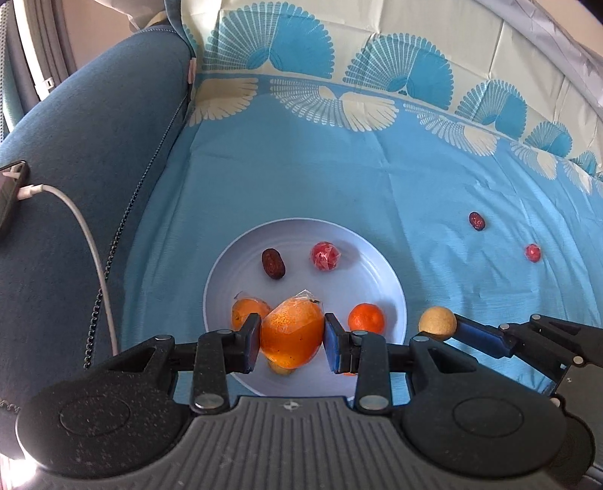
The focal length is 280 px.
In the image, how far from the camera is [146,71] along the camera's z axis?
1.014 feet

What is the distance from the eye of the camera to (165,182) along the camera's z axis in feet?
1.177

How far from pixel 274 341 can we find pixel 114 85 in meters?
0.358

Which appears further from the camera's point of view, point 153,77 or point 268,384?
point 153,77

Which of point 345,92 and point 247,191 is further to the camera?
point 345,92

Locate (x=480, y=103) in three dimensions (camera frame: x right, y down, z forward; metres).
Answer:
(0.479, -0.381, 0.524)

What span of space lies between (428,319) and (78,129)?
0.355 meters

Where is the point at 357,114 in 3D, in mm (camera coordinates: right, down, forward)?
(127, -274, 500)

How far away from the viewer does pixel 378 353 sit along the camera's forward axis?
85mm

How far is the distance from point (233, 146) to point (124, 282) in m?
0.261

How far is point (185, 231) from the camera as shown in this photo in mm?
305

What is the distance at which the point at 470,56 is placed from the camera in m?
0.439

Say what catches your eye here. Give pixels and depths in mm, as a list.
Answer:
- white plate (361, 271): 304 mm
- dark date (272, 262): 287 mm
- plastic-wrapped orange fruit (291, 334): 128 mm
- wrapped red fruit (325, 256): 289 mm

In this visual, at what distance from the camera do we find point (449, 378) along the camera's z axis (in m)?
0.064

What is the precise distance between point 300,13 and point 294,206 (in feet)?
1.330

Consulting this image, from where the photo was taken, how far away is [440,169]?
441 millimetres

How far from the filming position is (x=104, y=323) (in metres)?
0.210

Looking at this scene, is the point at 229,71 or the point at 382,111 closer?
the point at 229,71
